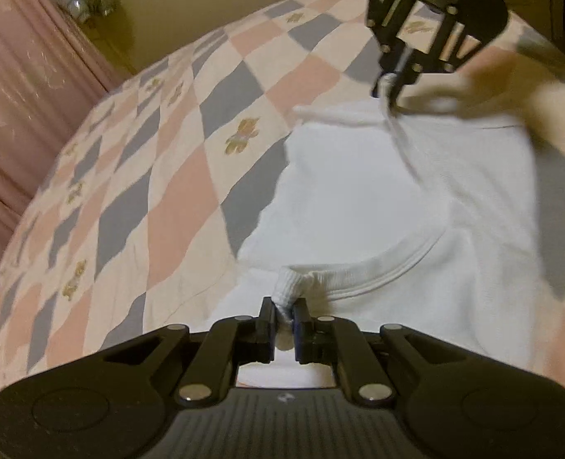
1. camera to the spot at pixel (160, 22) distance pls
Give it in cm. No need to be exact. Use a full sentence.
Measured from the camera, the spot at pixel (160, 22) is 178cm away.
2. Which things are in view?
In view are a white cloth item, a surface covered in diamond-patterned fabric, pinkish draped fabric, and two black robotic grippers.
3. Which has the larger depth value, the checked quilt located at (135, 181) or the spot at pixel (323, 175)? Use a full sentence.
From the camera's viewpoint, the farther of the checked quilt located at (135, 181) and the spot at pixel (323, 175) is the checked quilt located at (135, 181).
4. What distance is there between the spot at pixel (155, 187) and the checked quilt located at (135, 181), in cm? No need to be exact. Use a full sentence.
Taking depth into account, the spot at pixel (155, 187) and the checked quilt located at (135, 181) are 9cm apart.
5. The spot at pixel (450, 209) — depth, in cm? No need to be exact. Use a full sentence.
From where the picture was taken, the spot at pixel (450, 209) is about 20cm away.
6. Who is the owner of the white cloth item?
The photo does not show who owns it, so this cannot be determined.
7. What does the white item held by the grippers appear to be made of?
It appears to be made of soft woven or knitted fabric.
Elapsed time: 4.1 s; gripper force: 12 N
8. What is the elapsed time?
The elapsed time is 4.1 s.
